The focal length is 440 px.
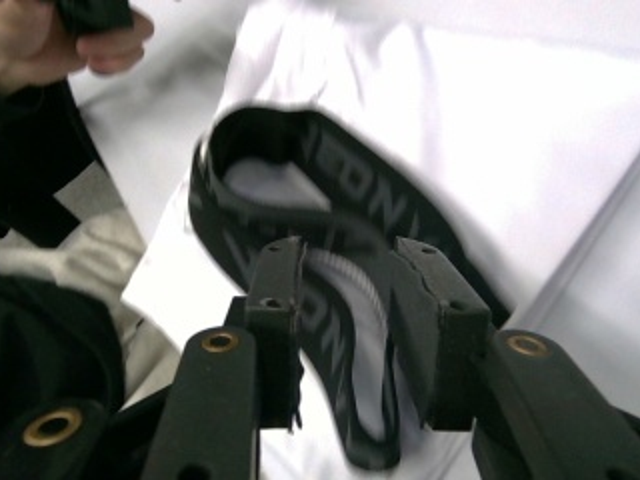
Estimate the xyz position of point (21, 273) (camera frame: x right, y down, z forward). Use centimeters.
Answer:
(-27.6, 3.1, 38.7)

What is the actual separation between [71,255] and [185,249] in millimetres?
197

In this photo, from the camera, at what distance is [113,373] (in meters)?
0.310

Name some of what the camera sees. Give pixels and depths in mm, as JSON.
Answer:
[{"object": "white garment", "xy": [529, 111], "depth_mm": 186}]

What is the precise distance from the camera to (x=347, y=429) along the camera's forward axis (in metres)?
0.124

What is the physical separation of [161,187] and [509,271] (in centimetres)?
22.0

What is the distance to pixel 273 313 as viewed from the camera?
0.073m

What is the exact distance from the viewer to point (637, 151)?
0.157 metres

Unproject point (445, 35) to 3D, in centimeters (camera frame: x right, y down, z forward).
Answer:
(6.4, -10.5, 22.5)

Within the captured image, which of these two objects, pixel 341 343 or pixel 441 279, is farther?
pixel 341 343

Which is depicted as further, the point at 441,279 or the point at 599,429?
the point at 441,279

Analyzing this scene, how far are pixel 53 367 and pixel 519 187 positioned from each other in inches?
12.22

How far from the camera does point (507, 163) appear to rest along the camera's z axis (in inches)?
7.08

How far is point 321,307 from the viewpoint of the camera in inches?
5.77

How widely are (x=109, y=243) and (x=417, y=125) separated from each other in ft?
1.030

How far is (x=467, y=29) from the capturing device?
8.74 inches

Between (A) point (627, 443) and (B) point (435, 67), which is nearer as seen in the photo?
(A) point (627, 443)

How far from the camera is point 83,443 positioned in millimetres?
51
